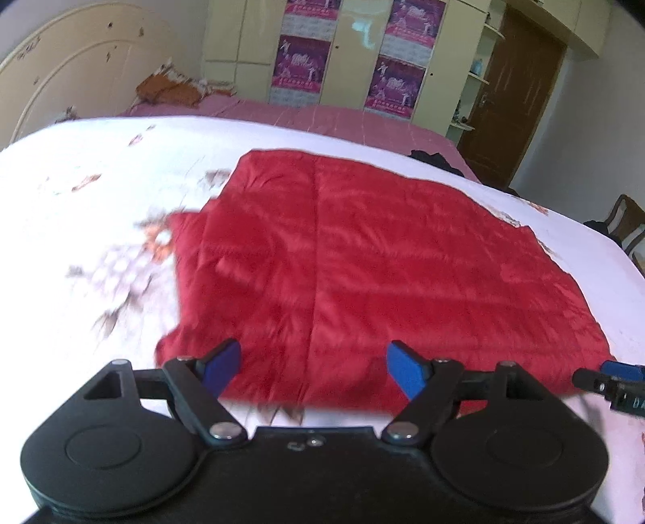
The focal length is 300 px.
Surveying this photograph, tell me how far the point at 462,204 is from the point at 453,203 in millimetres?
20

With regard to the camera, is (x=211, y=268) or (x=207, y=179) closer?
(x=211, y=268)

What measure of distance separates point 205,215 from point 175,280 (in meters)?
0.06

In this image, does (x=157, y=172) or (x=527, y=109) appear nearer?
(x=157, y=172)

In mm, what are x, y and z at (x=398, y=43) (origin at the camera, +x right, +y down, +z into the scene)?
(574, -1710, 1683)

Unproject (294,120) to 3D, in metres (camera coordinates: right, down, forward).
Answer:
(-0.133, -0.774, 1.376)

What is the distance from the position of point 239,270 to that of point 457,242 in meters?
0.21

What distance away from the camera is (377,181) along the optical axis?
0.33m

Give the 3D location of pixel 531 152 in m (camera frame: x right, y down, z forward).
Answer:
(2.367, -1.357, 2.548)

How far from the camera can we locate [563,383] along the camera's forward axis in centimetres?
17.6

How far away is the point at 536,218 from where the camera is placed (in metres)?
0.52

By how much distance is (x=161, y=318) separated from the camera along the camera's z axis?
19.5 cm

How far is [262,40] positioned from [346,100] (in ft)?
2.69

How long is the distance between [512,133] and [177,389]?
3.50 m

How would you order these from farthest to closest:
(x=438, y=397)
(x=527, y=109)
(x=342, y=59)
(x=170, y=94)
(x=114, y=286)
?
(x=527, y=109), (x=342, y=59), (x=170, y=94), (x=114, y=286), (x=438, y=397)

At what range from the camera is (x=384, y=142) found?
4.441ft

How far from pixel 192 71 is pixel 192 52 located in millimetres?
155

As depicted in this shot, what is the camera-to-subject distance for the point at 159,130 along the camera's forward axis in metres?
0.41

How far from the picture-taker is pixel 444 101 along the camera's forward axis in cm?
197.7

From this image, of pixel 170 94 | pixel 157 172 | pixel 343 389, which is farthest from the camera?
pixel 170 94

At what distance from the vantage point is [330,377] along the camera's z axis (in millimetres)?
163

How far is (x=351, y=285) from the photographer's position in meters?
0.20

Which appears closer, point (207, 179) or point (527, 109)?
point (207, 179)
